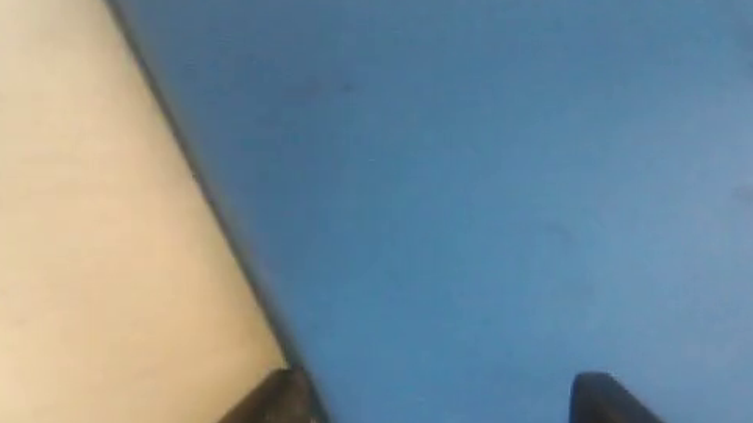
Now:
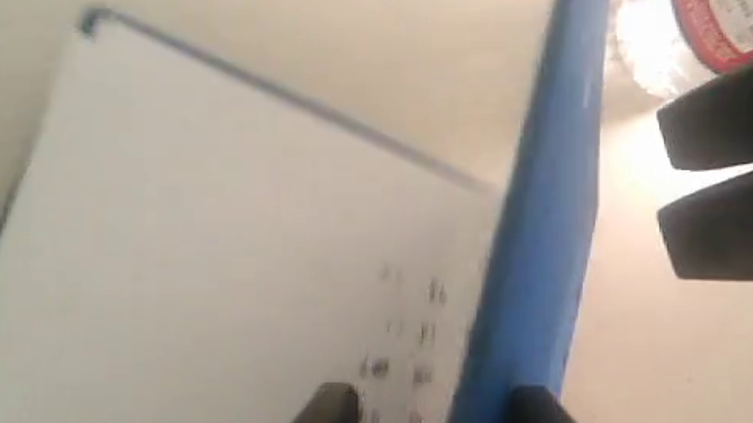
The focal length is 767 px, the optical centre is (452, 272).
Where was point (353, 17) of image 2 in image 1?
out of view
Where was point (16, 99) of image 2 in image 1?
out of view
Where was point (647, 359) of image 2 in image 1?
out of view
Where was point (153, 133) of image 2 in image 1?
out of view
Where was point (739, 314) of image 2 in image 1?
out of view
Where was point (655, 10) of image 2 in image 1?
out of view
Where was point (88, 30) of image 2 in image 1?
out of view
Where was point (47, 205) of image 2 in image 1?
out of view
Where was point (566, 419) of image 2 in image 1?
on the gripper
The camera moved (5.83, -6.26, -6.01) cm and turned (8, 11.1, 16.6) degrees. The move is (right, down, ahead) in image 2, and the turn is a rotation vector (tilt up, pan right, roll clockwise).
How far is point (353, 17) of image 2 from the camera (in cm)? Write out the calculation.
Same point in image 1: out of view, so can't triangulate
Estimated depth: about 29.4 cm
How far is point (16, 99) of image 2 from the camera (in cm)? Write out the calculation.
Same point in image 1: out of view, so can't triangulate
Estimated depth: about 21.5 cm
